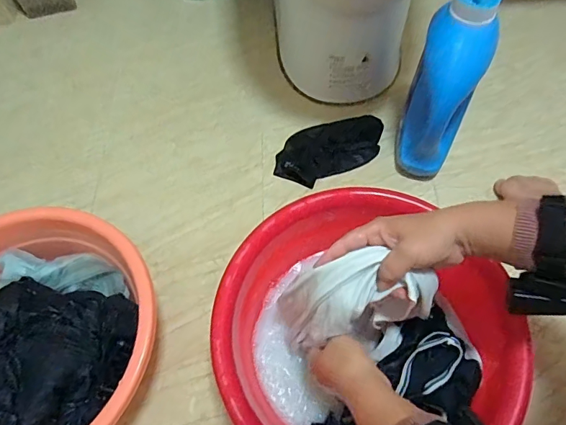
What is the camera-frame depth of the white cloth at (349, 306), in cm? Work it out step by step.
Opposite edges: (286, 331), (435, 272)
Actual span parallel to the image plane: about 18.4 cm
Apparent span = sqrt((435 - 286)^2 + (331 - 272)^2) = 160 px
Focal length: about 430 px
Distance = focal length * actual span / apparent span = 430 * 18.4 / 160 = 49.4 cm
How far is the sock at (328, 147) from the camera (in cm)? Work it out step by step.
Opposite edges: (273, 174), (383, 125)
Actual span parallel to the image plane: about 21.3 cm
Apparent span = sqrt((383 - 273)^2 + (174 - 125)^2) = 120 px
Distance = focal length * actual span / apparent span = 430 * 21.3 / 120 = 76.3 cm
